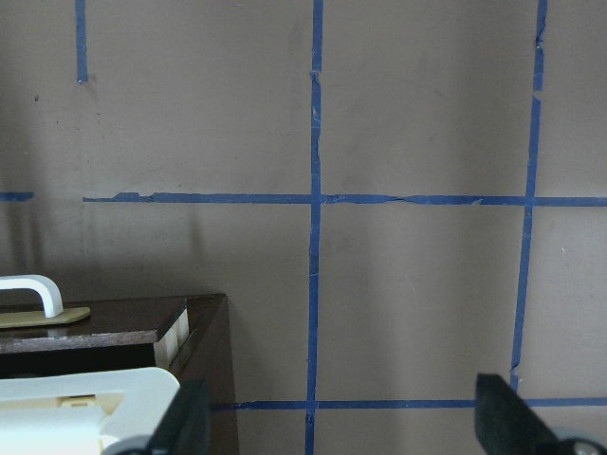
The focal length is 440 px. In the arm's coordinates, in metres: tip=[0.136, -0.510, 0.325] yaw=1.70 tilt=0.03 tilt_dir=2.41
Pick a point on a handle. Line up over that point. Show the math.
Handle: at (39, 283)
Going straight down, the gripper lands at: (310, 258)
Offset right in the picture ≈ -0.227 m
Offset up in the picture ≈ 0.001 m
Picture right, in the arm's axes = (cos(yaw), sin(yaw)) = (cos(1.70), sin(1.70)) = (-0.129, 0.992)
Picture up, in the arm's axes = (-sin(yaw), cos(yaw)) = (-0.992, -0.129)
Move = offset right × picture right + offset up × picture up = -0.227 × (-0.129, 0.992) + 0.001 × (-0.992, -0.129) = (0.028, -0.225) m
Goal = tip + move = (0.136, -0.510) + (0.028, -0.225) = (0.164, -0.735) m
Length of the move = √(0.028² + (-0.225)²) = 0.227 m
Lined up before moving (within 0.02 m)? 0.227 ≥ 0.02, so no
